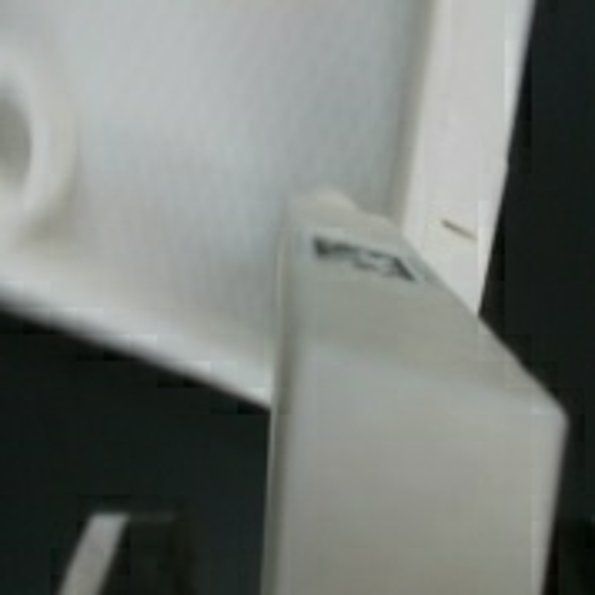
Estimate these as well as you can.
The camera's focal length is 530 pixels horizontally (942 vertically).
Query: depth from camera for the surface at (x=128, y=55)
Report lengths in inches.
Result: ~7.0 inches
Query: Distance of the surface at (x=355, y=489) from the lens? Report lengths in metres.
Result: ~0.067 metres
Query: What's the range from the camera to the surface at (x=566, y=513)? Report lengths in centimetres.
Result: ~20.6 centimetres
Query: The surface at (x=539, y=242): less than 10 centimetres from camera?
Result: no
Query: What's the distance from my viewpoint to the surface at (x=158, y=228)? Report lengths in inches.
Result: ~7.2 inches
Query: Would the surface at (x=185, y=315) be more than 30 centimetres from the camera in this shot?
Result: no
